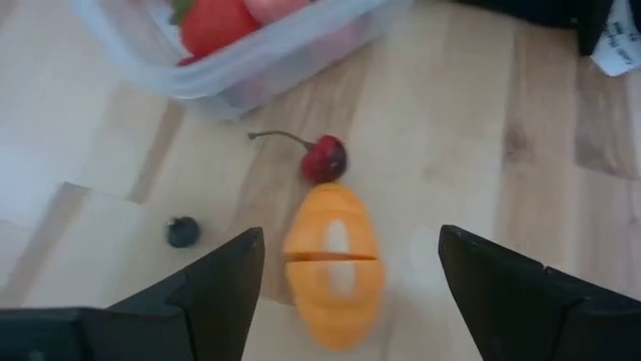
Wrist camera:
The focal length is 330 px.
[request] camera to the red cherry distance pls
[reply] 16.2cm.
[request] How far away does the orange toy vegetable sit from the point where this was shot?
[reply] 12.6cm.
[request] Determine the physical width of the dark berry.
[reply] 1.5cm.
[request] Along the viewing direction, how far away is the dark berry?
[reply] 15.1cm.
